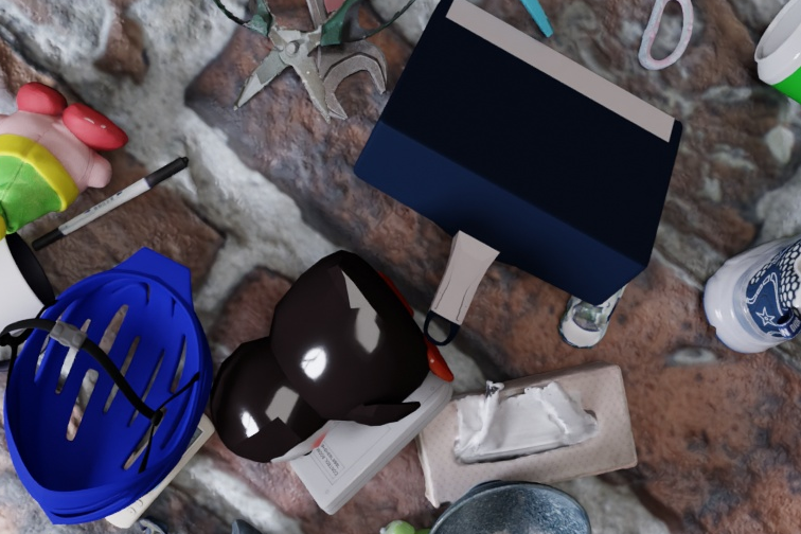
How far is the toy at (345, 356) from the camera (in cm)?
77.9
